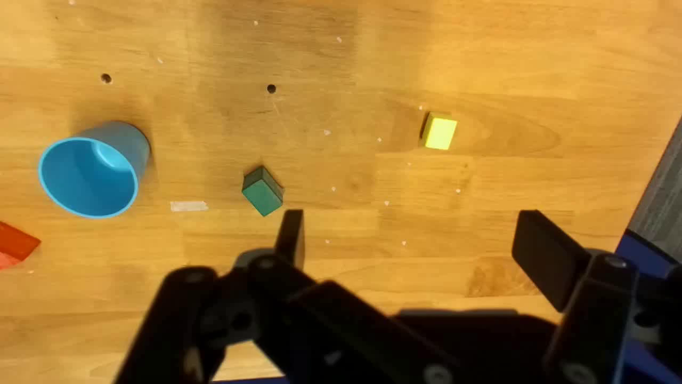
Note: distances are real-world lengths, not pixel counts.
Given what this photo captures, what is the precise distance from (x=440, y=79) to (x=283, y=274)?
372mm

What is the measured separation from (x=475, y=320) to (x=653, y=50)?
20.20 inches

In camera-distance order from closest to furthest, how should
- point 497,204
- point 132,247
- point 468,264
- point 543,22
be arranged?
point 543,22 < point 132,247 < point 497,204 < point 468,264

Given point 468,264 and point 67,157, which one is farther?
point 468,264

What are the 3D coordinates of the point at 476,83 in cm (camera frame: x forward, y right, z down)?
(43.4, 14.8, -12.3)

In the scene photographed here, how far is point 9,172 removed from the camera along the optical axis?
40.8cm

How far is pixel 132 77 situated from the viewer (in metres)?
0.38

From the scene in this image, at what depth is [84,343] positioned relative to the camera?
0.51 meters

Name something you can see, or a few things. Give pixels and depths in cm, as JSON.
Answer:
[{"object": "cup", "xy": [91, 173], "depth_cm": 38.7}, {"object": "green block", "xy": [261, 192], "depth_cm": 42.0}]

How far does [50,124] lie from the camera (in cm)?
39.3

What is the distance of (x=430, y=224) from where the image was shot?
19.99 inches

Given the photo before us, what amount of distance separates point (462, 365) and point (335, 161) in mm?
388

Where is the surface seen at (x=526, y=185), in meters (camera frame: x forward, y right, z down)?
(0.502, 0.235, -0.011)

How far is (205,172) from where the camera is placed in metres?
0.44

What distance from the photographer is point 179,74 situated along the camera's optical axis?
38.7 centimetres

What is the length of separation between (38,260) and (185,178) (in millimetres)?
202

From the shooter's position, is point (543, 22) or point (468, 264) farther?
point (468, 264)

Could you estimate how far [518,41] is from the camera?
0.42 m
